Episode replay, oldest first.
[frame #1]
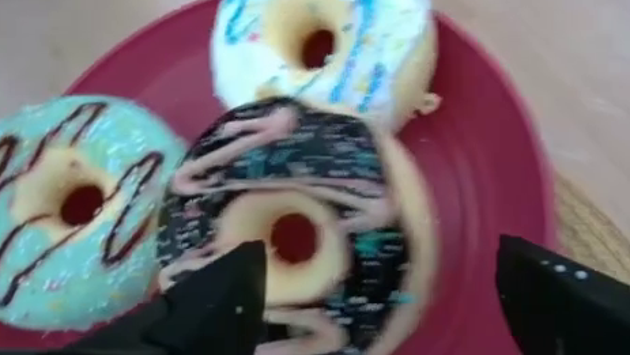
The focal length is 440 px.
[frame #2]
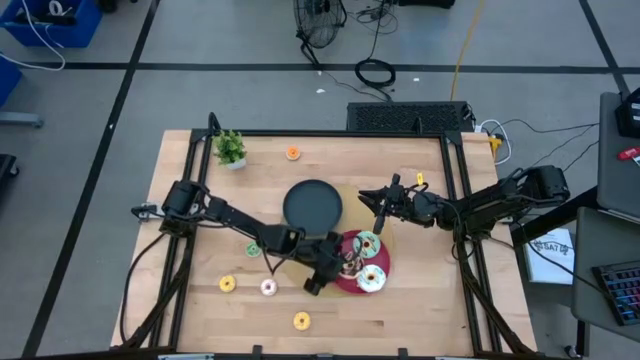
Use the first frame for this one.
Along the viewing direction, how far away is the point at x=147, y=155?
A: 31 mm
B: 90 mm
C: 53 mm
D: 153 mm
D
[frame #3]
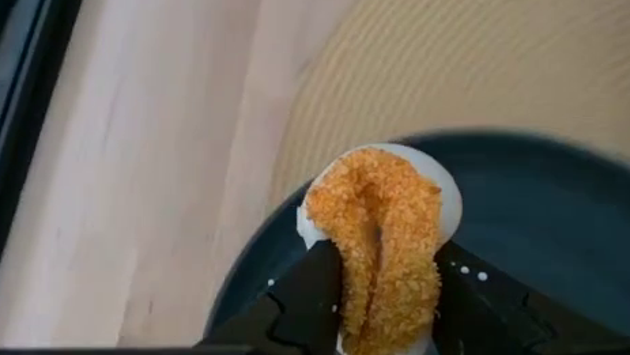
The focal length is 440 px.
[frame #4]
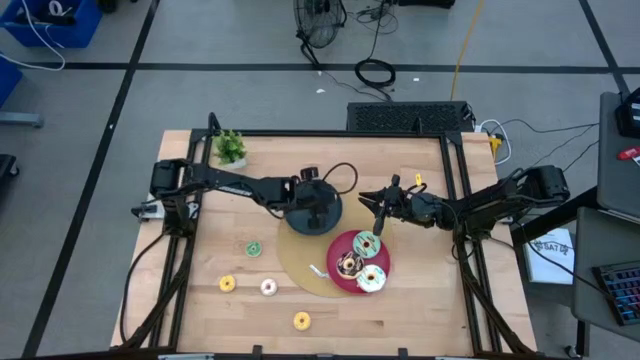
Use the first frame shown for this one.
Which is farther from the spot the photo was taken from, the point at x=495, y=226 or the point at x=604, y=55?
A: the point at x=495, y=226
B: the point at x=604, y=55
B
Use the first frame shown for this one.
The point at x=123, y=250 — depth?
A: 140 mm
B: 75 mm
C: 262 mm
A
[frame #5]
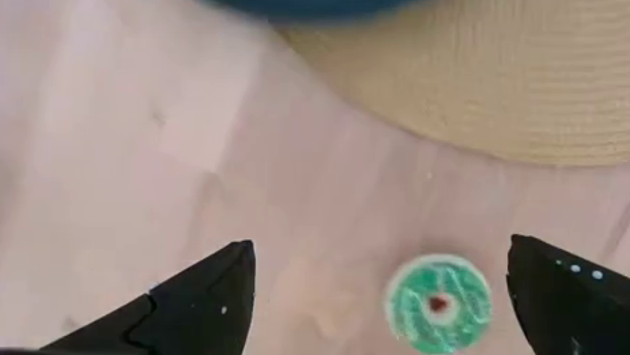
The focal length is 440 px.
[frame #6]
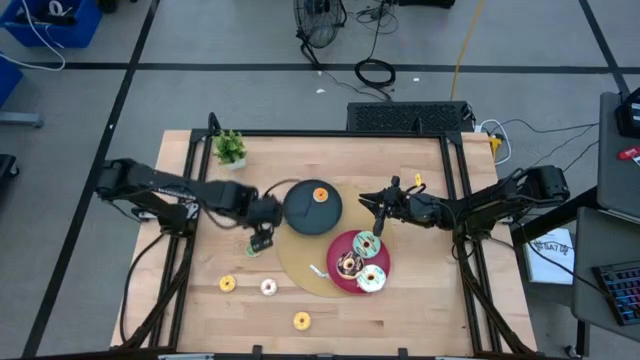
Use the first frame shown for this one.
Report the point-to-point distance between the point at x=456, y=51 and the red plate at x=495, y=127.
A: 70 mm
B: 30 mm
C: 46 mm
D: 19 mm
B
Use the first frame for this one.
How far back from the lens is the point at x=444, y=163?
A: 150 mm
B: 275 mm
A
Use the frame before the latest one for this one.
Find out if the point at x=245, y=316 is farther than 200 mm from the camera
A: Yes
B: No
B
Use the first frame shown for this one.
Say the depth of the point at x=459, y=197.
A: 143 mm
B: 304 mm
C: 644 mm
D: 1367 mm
A
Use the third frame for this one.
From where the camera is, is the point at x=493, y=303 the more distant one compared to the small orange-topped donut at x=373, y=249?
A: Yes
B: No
B
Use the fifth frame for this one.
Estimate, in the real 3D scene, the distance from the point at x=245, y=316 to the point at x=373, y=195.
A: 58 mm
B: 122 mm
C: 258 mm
B
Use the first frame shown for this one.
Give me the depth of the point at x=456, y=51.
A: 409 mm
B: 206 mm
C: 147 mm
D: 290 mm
C
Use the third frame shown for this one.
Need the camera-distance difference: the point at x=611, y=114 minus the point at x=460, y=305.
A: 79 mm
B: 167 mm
A
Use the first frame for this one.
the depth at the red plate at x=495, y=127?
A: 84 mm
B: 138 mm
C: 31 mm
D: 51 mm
B
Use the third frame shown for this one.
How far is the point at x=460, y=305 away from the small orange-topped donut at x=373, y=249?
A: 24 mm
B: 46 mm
A
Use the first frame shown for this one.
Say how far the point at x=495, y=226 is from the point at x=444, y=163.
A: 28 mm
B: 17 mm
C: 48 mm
A
